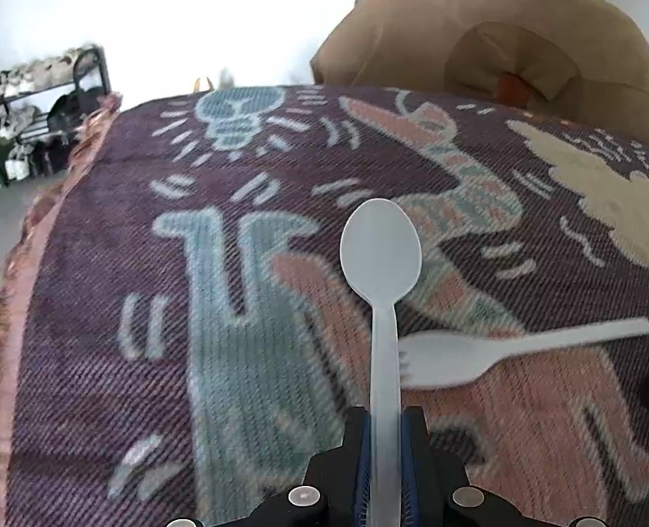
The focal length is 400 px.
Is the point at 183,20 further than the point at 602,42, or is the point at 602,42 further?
the point at 183,20

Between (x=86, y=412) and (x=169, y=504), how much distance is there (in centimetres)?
5.8

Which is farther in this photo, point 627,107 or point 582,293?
point 627,107

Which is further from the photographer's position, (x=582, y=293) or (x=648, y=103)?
(x=648, y=103)

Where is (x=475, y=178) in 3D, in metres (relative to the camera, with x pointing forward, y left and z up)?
(0.274, -0.108, 0.064)

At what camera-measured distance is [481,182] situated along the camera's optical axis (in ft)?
0.893

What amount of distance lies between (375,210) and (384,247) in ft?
0.074

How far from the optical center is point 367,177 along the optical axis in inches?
10.42

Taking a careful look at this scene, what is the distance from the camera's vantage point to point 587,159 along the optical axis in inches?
12.60

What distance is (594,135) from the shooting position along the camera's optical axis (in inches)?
14.46

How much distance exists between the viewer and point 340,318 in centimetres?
19.0

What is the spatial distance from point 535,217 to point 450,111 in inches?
5.91

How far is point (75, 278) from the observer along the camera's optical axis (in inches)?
7.84

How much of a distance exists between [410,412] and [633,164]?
1.352 ft

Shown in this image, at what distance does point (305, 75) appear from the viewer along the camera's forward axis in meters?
1.524

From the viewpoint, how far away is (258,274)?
0.673 ft

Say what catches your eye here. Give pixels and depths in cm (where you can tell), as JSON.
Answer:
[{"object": "tan cushioned chair", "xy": [497, 25], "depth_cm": 48.7}, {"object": "fork", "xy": [453, 360], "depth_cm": 17.1}, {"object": "shoe rack", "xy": [40, 126]}, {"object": "white plastic spoon", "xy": [383, 279], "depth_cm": 16.1}]

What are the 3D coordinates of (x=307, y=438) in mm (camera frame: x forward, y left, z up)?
(151, 8, -70)
